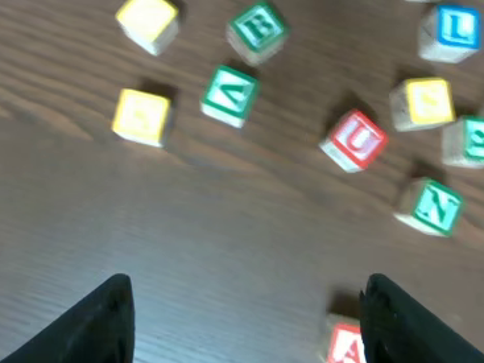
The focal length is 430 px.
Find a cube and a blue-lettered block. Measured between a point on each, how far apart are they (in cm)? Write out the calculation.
Cube: pixel (354, 143), depth ~ 29.1 cm
Blue-lettered block: pixel (450, 28), depth ~ 30.7 cm
Offset in the image plane ~ 11.1 cm
Depth offset = 30.7 - 29.1 = 1.6 cm
Distance = sqrt(offset in the image plane**2 + depth offset**2) = sqrt(11.1**2 + 1.6**2) = 11.2 cm
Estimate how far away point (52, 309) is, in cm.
29.3
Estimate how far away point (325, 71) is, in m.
0.33
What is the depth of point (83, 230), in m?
0.30
